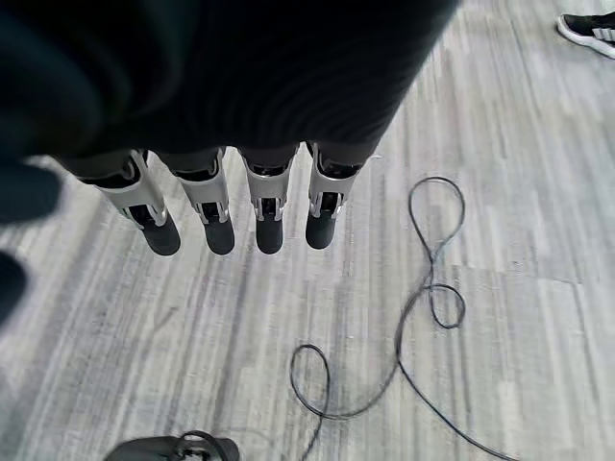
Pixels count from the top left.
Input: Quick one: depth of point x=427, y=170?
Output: Roughly 66.7 cm from the viewpoint.
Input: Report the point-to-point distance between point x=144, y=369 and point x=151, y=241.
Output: They're about 40.3 cm apart.
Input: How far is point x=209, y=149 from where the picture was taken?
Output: Its depth is about 7.4 cm.
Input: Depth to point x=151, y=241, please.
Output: It's 14.4 cm away.
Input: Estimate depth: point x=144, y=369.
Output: I'd estimate 46.2 cm.
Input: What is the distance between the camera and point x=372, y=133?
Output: Roughly 6.9 cm from the viewpoint.
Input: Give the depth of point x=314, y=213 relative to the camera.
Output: 13.5 cm from the camera.
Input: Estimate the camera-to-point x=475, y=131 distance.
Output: Close to 72.7 cm.
